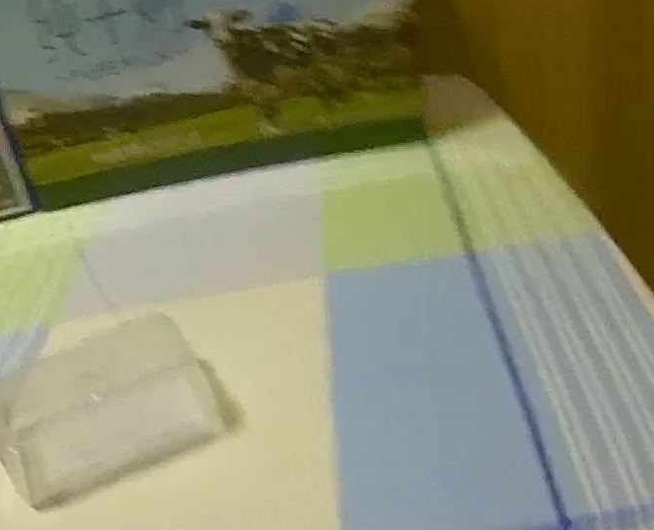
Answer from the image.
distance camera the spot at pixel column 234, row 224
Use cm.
42.9 centimetres

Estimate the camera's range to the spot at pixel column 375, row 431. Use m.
0.275 metres

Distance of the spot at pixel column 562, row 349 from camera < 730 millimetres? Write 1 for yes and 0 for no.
1

